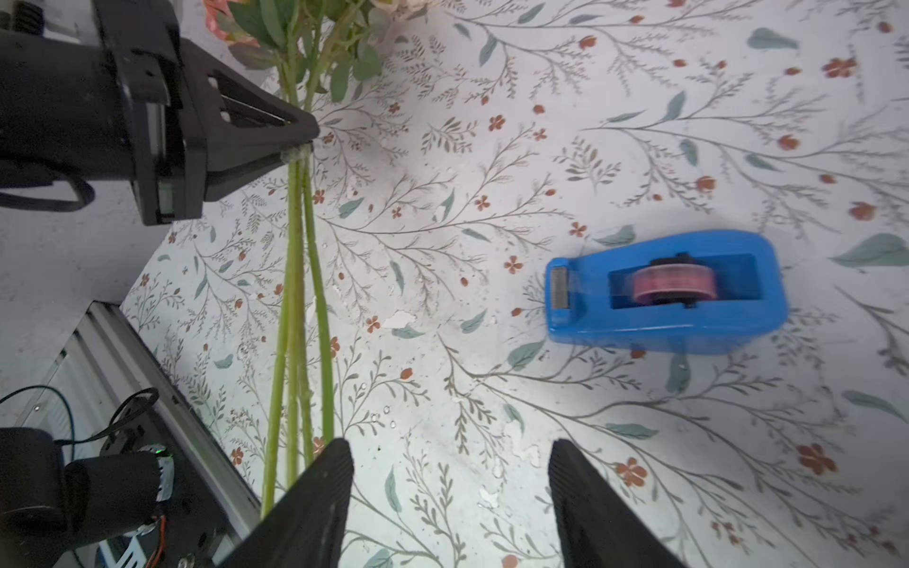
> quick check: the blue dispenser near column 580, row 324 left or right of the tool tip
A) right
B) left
A) right
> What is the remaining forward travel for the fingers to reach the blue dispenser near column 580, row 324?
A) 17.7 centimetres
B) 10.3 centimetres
B) 10.3 centimetres
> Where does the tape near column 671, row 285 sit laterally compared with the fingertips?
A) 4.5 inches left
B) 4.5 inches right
B) 4.5 inches right
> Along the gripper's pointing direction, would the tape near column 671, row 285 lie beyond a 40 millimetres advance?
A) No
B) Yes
B) Yes
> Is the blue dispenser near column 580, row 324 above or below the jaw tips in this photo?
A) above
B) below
A) above
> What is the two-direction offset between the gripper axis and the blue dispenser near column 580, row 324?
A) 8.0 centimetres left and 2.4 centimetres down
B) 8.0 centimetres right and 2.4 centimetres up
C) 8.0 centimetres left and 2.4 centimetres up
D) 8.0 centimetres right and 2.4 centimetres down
D) 8.0 centimetres right and 2.4 centimetres down
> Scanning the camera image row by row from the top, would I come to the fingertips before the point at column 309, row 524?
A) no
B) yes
B) yes
